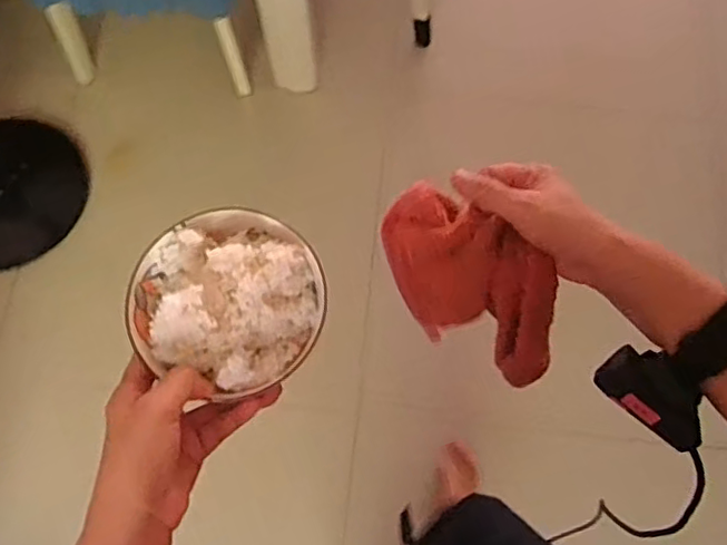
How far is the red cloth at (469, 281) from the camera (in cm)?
50.6
